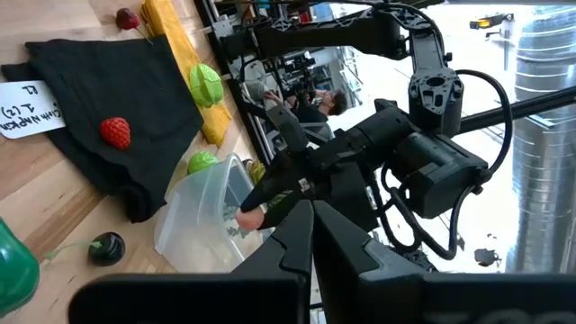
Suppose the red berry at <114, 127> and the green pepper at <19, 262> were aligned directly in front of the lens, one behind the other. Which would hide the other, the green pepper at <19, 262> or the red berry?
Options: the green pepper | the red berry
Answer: the green pepper
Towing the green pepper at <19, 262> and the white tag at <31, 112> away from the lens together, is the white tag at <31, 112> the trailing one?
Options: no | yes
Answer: no
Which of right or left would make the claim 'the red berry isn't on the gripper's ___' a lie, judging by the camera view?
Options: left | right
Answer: left
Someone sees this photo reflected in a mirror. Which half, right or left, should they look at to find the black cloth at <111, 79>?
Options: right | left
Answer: right
